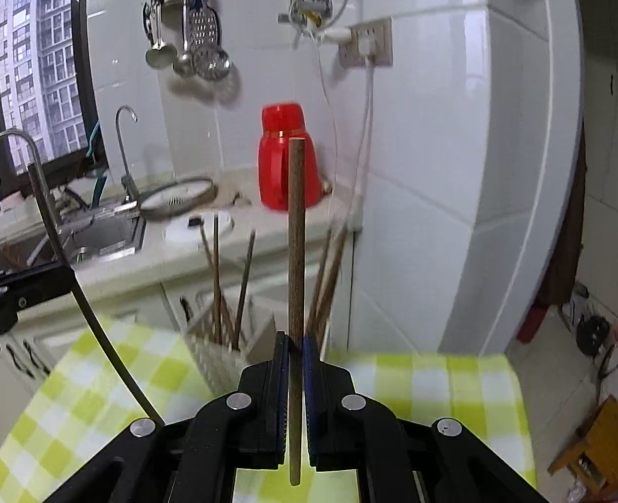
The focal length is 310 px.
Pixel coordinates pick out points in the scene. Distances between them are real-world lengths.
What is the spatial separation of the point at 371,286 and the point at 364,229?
5.41 inches

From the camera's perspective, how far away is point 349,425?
71 millimetres

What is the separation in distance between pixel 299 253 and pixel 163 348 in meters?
0.463

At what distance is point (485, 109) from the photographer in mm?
306

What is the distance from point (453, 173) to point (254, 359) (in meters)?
0.359

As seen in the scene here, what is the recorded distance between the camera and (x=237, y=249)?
0.586 meters

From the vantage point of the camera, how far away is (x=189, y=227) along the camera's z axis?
1.966ft

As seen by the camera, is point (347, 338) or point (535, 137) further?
point (347, 338)

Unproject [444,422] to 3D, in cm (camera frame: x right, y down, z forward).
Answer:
(3.5, 4.3, 6.3)

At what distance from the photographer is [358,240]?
72.0 centimetres

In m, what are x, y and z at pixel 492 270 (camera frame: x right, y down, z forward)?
(0.321, 0.029, 0.467)

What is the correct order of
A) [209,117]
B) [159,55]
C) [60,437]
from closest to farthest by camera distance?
[60,437] → [159,55] → [209,117]

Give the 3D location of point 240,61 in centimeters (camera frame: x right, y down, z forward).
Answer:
(-18.6, -54.4, 73.9)

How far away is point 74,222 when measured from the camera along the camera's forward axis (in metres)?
0.775

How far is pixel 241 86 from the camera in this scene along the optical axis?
777mm

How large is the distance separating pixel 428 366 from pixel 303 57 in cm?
78.5

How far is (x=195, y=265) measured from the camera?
1.850 feet

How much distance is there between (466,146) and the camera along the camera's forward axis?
35.6 centimetres

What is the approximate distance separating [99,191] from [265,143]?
60.3 centimetres

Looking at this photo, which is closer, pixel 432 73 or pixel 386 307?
pixel 432 73

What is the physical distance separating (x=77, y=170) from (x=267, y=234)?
86.0cm

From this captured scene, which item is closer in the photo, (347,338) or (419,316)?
(419,316)

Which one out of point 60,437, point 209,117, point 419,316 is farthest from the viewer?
point 209,117
